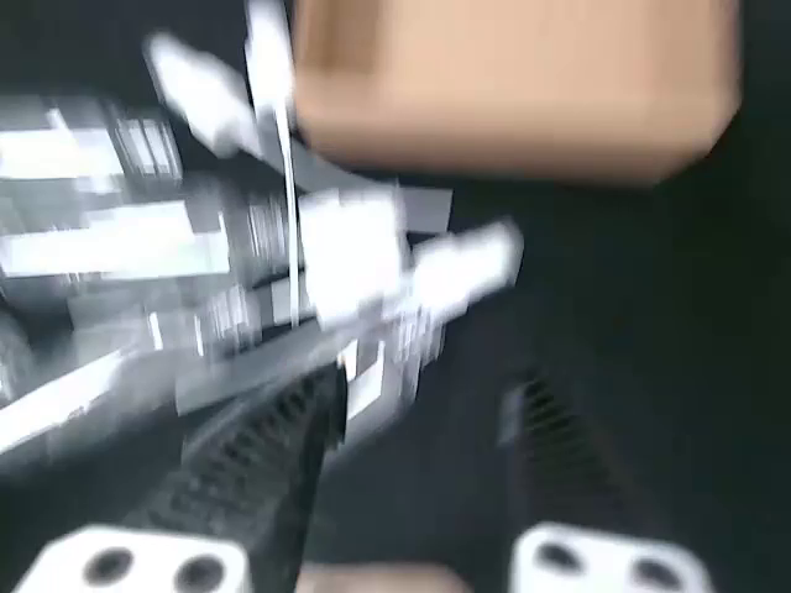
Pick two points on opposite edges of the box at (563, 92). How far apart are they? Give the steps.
True size ≈ 18.2 cm
Endpoints: (293, 92), (739, 92)
Size in pixels = 739 - 293 = 446 px
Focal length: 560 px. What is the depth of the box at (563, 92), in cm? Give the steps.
Distance = focal length · true size / size in pixels = 560 · 18.2 / 446 = 22.9 cm
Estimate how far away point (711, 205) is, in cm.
23.2
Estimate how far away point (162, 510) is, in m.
0.086
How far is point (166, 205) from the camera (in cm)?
24.3
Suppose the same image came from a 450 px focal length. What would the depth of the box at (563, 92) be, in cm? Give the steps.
Distance = focal length · true size / size in pixels = 450 · 18.2 / 446 = 18.4 cm
